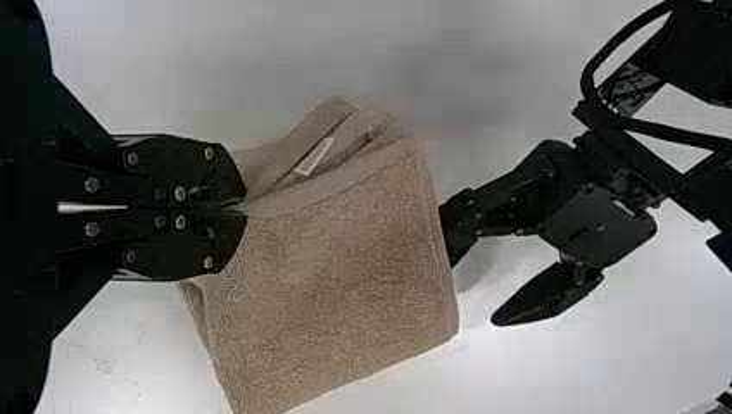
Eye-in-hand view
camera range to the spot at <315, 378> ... 284 mm
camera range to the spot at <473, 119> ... 321 mm
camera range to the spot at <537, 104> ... 336 mm
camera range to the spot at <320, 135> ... 267 mm
